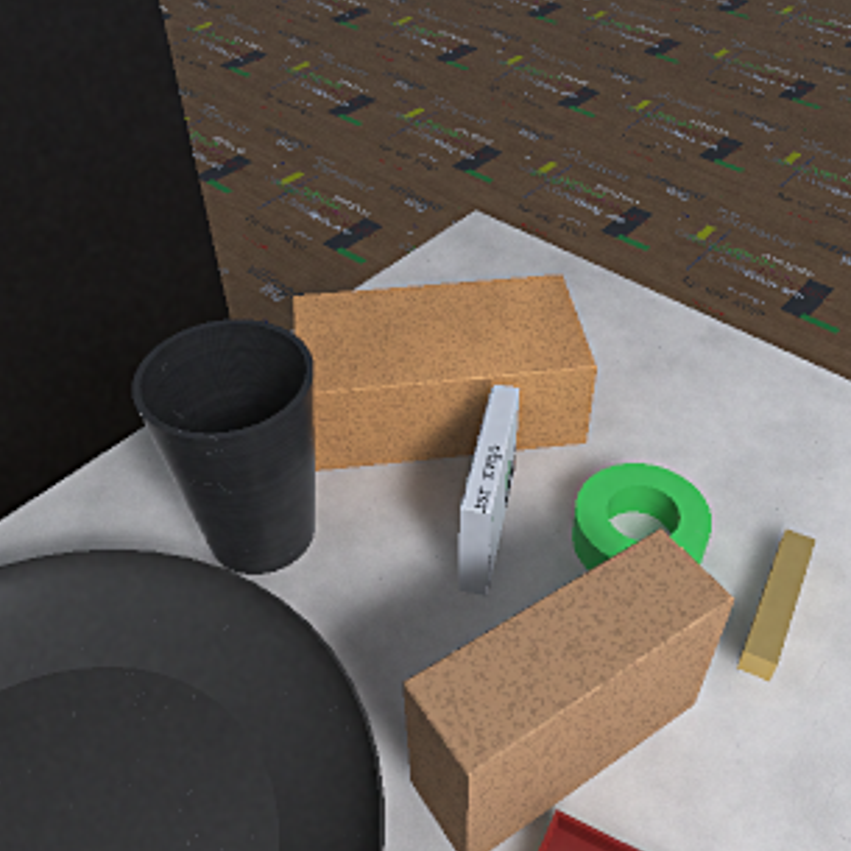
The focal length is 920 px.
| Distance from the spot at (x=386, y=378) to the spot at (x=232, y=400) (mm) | 68 |
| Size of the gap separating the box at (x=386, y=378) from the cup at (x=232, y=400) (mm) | 10 |
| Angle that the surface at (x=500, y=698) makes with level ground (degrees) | 0 |
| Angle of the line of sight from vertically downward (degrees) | 45 |
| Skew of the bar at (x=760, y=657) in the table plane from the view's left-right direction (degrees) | 61 |
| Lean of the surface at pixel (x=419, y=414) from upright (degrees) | 0 |
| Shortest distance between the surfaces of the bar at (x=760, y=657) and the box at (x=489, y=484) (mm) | 106 |
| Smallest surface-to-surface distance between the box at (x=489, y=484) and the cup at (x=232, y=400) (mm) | 64 |
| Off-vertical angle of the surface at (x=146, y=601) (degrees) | 56 |
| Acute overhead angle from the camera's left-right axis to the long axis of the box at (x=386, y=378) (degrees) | 7 |
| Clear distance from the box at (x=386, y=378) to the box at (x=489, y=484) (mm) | 10 |
